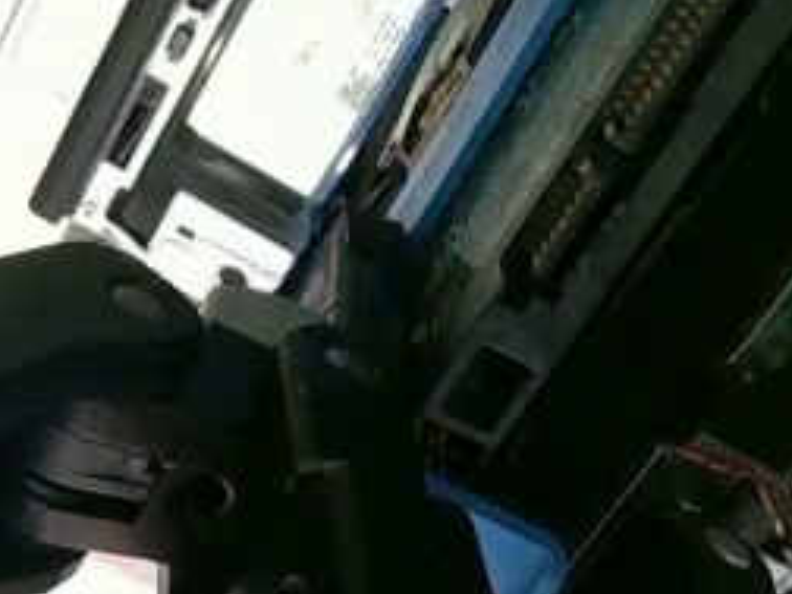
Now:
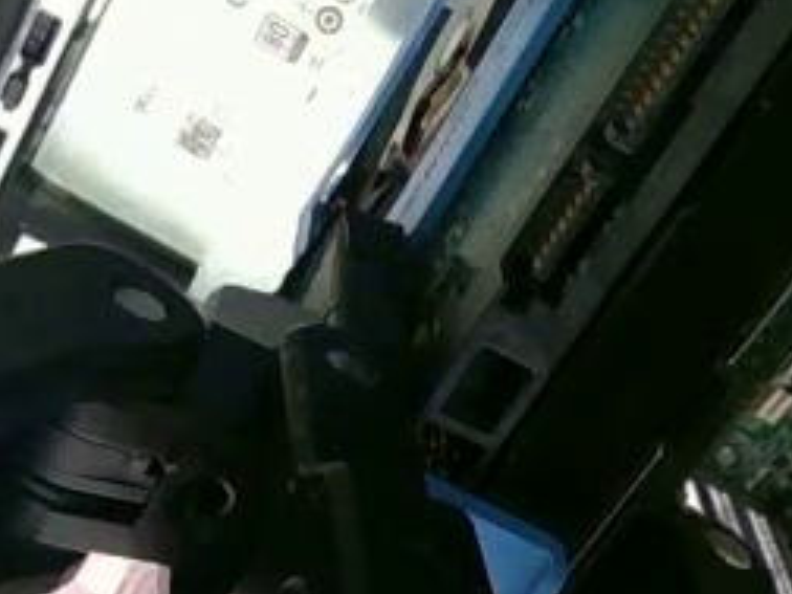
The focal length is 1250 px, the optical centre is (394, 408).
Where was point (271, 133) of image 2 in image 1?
hidden
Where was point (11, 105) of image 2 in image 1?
[175, 57]
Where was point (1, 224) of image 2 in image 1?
[156, 180]
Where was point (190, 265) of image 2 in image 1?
hidden
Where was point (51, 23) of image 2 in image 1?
out of view
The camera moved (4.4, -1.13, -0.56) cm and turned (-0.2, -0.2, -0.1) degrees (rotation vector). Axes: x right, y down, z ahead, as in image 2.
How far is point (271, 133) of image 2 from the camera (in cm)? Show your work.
Match in image 1: hidden, so can't triangulate
Estimated depth ≈ 33.0 cm
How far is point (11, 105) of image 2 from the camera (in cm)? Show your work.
Match in image 1: (175, 57)
Lens distortion: small
With the camera's turn undone = (175, 57) rotated by (0.2, 0.2, 0.1) degrees = (180, 52)
Shift in x = 180 - 11 = 169 px
Pixels from centre = 180 - 394 = -214 px
Depth = (focal length * move right - pixels from centre * move ahead) / shift = (1250 * 4.4 - (-214) * (-0.56)) / 169 = (5500 - 119.84) / 169 = 5380.16 / 169 = 31.8 cm
